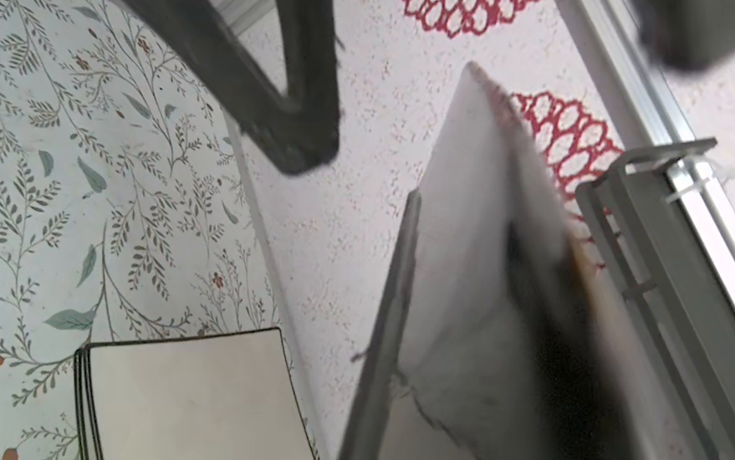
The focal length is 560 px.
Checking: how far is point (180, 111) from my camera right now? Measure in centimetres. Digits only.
63.0
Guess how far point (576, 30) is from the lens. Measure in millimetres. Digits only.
565
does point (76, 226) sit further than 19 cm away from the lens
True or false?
true
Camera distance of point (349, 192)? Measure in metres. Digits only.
0.659
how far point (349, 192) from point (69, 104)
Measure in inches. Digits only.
11.6
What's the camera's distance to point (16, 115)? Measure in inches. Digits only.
17.3
